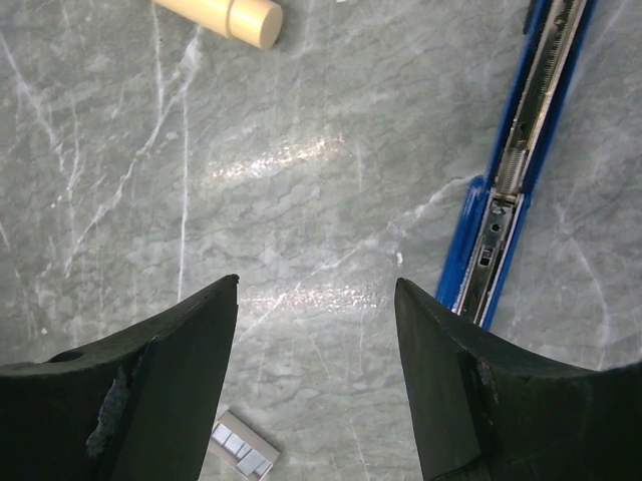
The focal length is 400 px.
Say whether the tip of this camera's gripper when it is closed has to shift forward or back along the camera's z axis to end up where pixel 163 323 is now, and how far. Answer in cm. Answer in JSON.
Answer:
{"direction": "back", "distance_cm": 5.1}

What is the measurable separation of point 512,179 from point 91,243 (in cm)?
30.7

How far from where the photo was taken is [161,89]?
0.27m

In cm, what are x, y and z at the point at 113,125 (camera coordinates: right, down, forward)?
(-15.5, -8.2, 28.3)

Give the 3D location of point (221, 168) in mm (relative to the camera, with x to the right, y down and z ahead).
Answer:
(-72, -47, 265)

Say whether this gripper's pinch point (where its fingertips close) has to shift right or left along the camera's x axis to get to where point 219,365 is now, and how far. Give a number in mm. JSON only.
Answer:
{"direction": "left", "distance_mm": 29}

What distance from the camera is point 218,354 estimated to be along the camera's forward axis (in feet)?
0.41

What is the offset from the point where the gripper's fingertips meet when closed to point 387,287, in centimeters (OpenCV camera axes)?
(4.3, 1.2, 10.0)

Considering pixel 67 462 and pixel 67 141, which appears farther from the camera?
pixel 67 141

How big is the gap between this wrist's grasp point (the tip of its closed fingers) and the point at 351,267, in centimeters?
10.6

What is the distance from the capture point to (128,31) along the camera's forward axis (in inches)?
10.38

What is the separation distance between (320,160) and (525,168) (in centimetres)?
11.5

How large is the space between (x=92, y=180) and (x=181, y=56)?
12.1 centimetres

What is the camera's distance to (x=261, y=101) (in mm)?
247

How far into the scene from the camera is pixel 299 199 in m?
0.25

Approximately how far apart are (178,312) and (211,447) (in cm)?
27.2

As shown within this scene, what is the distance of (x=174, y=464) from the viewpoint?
0.299ft

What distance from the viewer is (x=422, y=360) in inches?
4.05

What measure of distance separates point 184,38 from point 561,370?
0.902ft

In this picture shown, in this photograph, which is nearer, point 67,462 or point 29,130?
point 67,462

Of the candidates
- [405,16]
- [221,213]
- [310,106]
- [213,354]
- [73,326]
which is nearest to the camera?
[213,354]

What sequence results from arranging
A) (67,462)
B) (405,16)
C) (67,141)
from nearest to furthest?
(67,462), (405,16), (67,141)

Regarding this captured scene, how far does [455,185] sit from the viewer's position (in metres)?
0.22

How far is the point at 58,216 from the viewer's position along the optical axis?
31.9 cm

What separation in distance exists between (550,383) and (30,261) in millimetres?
410

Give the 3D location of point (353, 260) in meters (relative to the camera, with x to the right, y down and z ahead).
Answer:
(0.016, 0.014, 0.252)

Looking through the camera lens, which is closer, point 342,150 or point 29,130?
point 342,150
